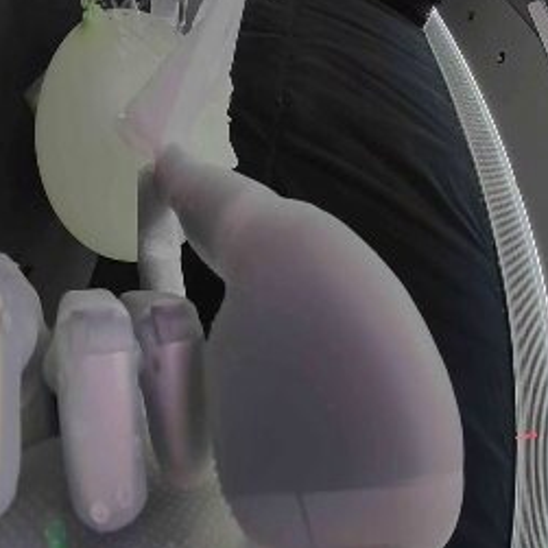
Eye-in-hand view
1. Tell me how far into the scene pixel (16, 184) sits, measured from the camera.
The estimated depth of pixel (16, 184) from the camera is 17 cm.
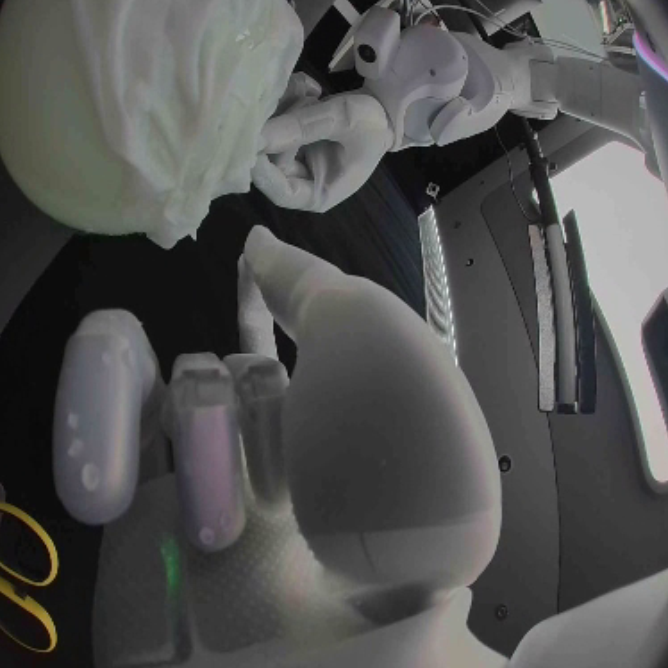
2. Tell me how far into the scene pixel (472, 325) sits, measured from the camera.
The estimated depth of pixel (472, 325) from the camera is 162 cm.
